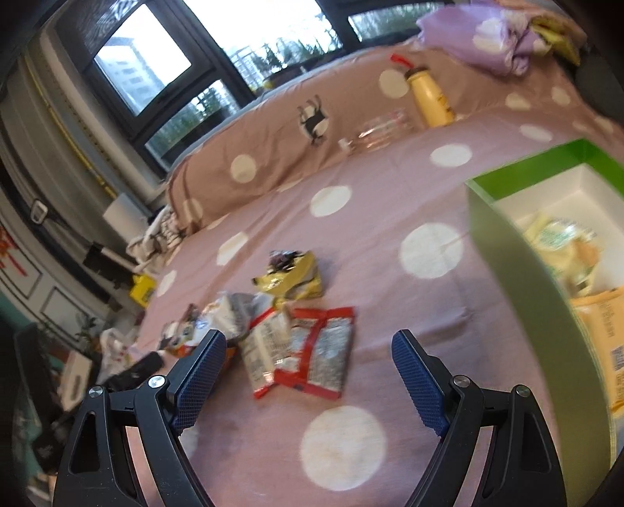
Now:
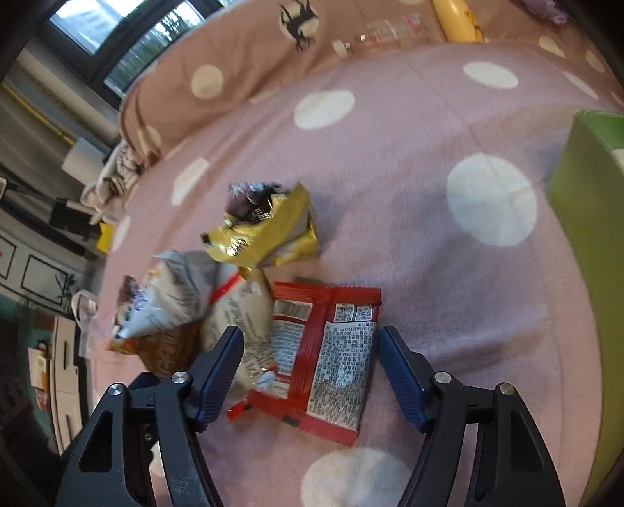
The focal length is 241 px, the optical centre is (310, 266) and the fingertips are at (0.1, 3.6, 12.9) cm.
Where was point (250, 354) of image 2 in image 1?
[275, 351]
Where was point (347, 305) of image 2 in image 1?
[336, 318]
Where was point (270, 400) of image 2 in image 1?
[287, 375]
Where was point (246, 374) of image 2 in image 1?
[273, 363]
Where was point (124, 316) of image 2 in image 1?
[185, 332]
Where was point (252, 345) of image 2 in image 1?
[277, 346]
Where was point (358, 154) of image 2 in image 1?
[350, 233]
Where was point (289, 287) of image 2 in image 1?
[302, 311]
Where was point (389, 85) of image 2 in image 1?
[375, 179]
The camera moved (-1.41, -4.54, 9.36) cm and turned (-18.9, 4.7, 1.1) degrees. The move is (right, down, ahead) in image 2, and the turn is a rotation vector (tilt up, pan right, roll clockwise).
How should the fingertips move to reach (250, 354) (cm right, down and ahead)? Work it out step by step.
Match in image 1: (275, 351)
Lens distortion: small
Without the rotation = (275, 351) rotated by (18.9, -4.7, -1.1) degrees = (258, 270)
Shift in y = 270 - 354 = -84 px
Pixels from centre = 270 - 266 = 4 px
Depth = (focal length × move down - pixels from centre × move ahead) / shift = (241 × (-4.54) - 4 × 9.36) / (-84) = (-1094.14 - 37.44) / (-84) = -1131.58 / (-84) = 13.5 cm
Right of the camera ≈ -3.6 cm
Down from the camera ≈ 5.3 cm
Offset = (right, down, depth) - fingertips = (-3.6, 5.3, 13.5) - (0.1, 3.6, 12.9) = (-3.7, 1.7, 0.6) cm
Between the fingers? maybe
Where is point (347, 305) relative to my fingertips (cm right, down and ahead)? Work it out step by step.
Match in image 1: (336, 318)
Lens distortion: small
Without the rotation = (336, 318) rotated by (18.9, -4.7, -1.1) degrees = (316, 237)
Shift in y = 237 - 305 = -68 px
Pixels from centre = 237 - 266 = -29 px
Depth = (focal length × move down - pixels from centre × move ahead) / shift = (241 × (-4.54) - (-29) × 9.36) / (-68) = (-1094.14 - (-271.44)) / (-68) = -822.7 / (-68) = 12.1 cm
Right of the camera = (x - centre x) × depth / focal length = (347 - 310) × 12.1 / 241 = 1.9 cm
Down from the camera = (y - centre y) × depth / focal length = (305 - 266) × 12.1 / 241 = 2.0 cm
Offset = (right, down, depth) - fingertips = (1.9, 2.0, 12.1) - (0.1, 3.6, 12.9) = (1.8, -1.6, -0.8) cm
Between the fingers? no
